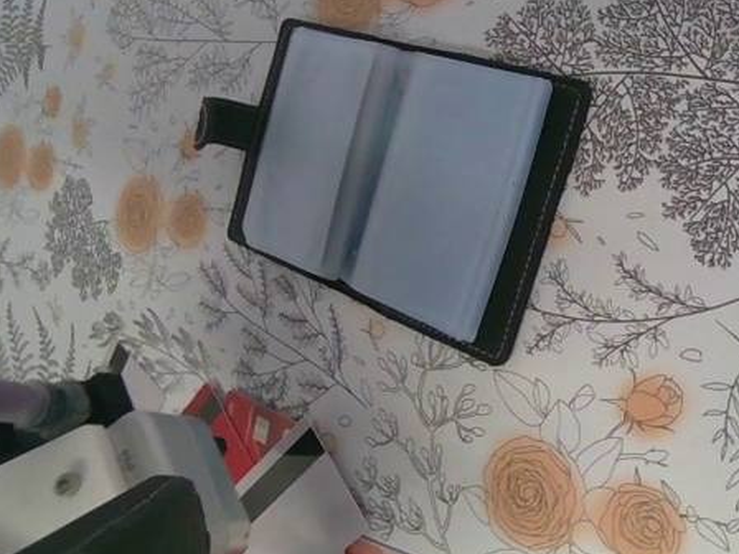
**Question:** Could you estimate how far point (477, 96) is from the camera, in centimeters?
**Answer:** The camera is 25 centimeters from point (477, 96).

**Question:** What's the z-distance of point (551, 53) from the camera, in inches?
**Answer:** Somewhere near 10 inches.

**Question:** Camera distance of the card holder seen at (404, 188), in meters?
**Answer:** Depth: 0.27 meters.

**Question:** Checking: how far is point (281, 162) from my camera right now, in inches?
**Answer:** About 12 inches.

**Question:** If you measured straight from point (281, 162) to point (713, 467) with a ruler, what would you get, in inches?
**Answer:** Just about 8 inches.

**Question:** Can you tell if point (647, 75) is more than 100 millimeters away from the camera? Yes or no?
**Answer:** yes

